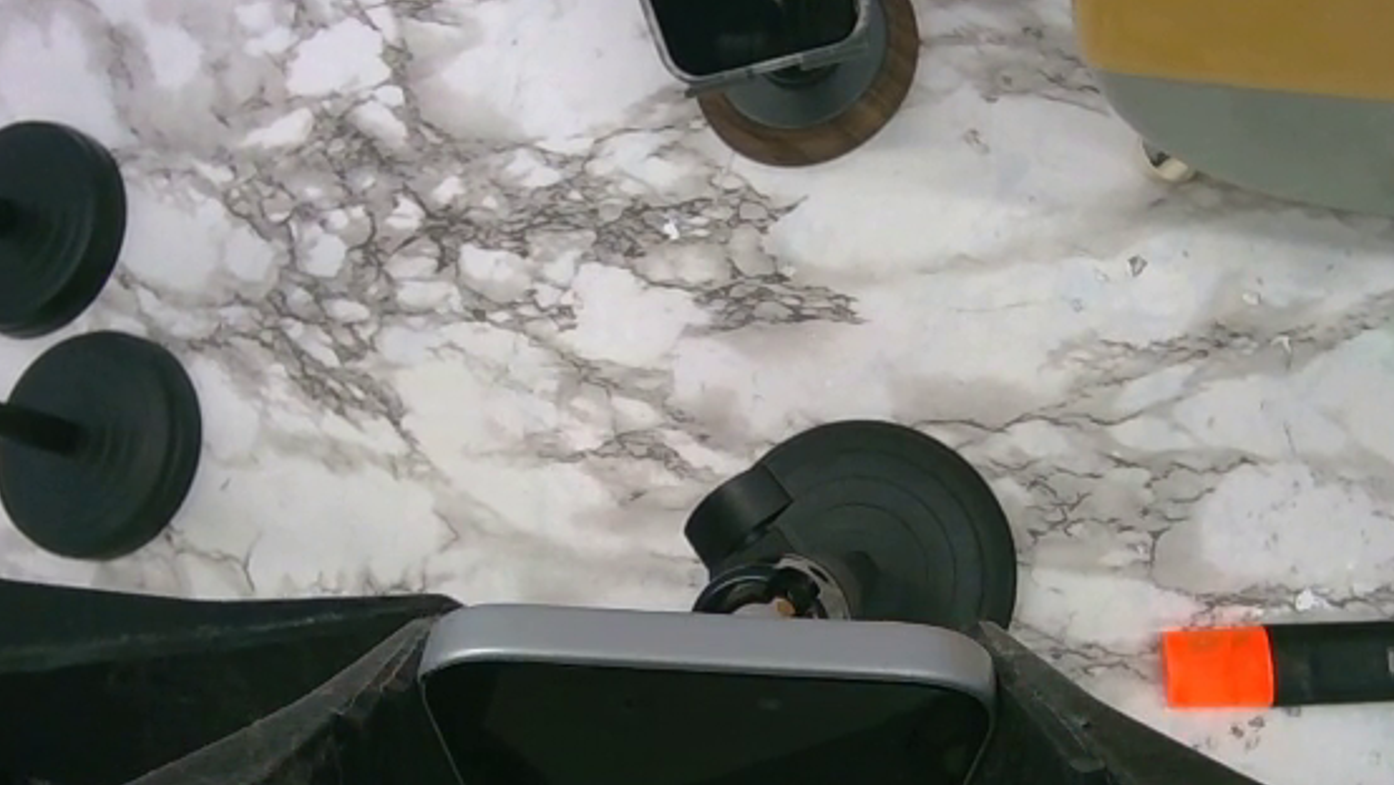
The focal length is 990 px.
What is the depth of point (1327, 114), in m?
0.276
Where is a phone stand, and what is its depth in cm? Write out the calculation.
Position in the image: (786, 119)
Endpoints: (741, 152), (911, 15)
Span in pixels = √((911 - 741)² + (152 - 15)²) = 218 px
True span ≈ 8.7 cm
Distance = focal length · true span / span in pixels = 990 · 8.7 / 218 = 39.5 cm
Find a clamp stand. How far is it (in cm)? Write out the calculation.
Position in the image: (31, 207)
Endpoints: (32, 124), (32, 335)
Span in pixels = 335 - 124 = 211 px
True span ≈ 11.1 cm
Distance = focal length · true span / span in pixels = 990 · 11.1 / 211 = 52.1 cm
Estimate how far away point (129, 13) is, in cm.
51.2
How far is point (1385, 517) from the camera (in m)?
0.332
